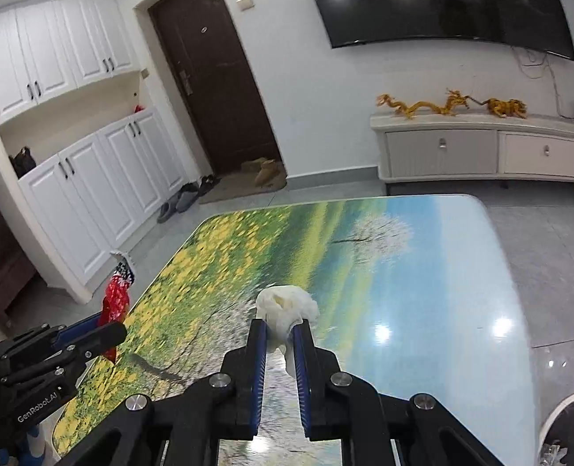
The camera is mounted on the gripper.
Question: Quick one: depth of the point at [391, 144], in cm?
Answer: Looks like 114.7 cm.

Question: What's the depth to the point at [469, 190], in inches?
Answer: Somewhere near 48.1 in.

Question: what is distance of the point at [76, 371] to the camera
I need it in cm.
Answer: The camera is 11.5 cm from the point at [76, 371].

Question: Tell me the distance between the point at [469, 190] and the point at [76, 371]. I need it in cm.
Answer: I'd say 160.8 cm.

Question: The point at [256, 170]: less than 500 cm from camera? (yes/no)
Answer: yes

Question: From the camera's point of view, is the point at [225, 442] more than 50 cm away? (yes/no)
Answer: no

